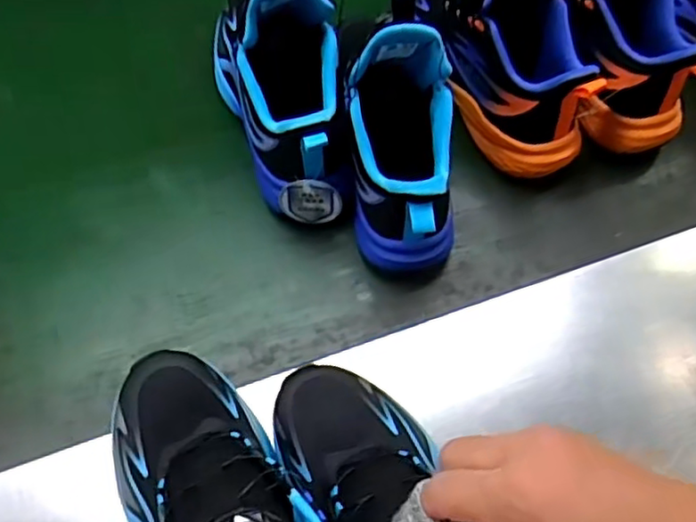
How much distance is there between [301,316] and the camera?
0.507 m

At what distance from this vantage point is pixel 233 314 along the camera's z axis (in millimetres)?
510

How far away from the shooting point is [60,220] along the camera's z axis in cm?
54.2

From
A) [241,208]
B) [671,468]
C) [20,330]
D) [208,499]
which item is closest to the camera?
[208,499]

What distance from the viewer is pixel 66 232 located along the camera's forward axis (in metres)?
0.538

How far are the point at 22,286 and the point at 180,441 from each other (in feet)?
0.725

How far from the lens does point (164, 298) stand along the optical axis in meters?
0.517

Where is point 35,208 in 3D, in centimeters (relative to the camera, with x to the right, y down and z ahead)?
(-25.6, -4.2, 54.5)

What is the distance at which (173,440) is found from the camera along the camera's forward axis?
0.381m

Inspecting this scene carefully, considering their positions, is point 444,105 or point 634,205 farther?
point 634,205

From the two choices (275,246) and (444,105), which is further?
(275,246)

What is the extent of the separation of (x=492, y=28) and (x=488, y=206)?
0.493ft

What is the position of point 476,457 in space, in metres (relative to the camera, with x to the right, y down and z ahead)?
(0.057, 0.088, 0.283)

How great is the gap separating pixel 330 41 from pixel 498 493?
1.199 feet

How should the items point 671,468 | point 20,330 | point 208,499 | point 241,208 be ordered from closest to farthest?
point 208,499, point 671,468, point 20,330, point 241,208

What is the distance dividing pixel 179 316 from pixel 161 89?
0.223 meters

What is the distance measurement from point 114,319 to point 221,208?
126 millimetres

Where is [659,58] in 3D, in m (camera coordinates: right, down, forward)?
(0.249, -0.162, 0.516)

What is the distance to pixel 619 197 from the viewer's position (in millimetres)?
571

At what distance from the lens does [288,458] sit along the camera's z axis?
384 mm

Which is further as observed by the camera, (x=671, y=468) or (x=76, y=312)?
(x=76, y=312)

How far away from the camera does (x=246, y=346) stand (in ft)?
1.623

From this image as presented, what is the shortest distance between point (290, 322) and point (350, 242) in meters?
0.087
